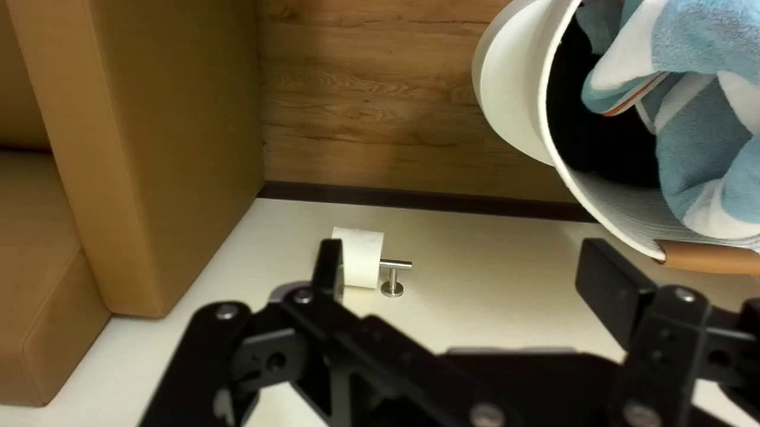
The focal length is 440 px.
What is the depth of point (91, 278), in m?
0.722
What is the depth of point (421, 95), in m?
1.240
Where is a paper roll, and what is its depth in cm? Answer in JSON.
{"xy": [360, 261], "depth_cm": 86.9}
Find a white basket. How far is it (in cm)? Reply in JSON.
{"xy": [512, 92], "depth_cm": 76.6}
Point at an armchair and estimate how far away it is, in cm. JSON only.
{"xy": [177, 131], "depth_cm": 76.2}
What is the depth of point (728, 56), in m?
0.337
